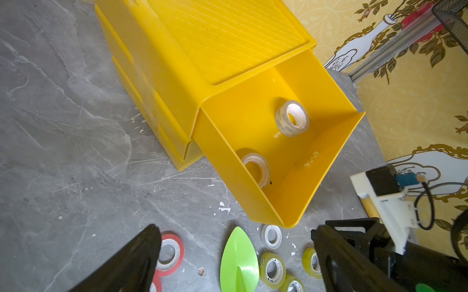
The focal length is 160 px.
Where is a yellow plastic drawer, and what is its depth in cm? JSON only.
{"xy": [236, 130], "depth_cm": 20.4}
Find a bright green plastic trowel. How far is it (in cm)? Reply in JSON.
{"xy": [239, 262], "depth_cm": 28.7}
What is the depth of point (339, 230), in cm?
25.4
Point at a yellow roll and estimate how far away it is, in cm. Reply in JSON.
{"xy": [311, 264], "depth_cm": 32.0}
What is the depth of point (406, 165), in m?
0.571
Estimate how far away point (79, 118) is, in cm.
28.0
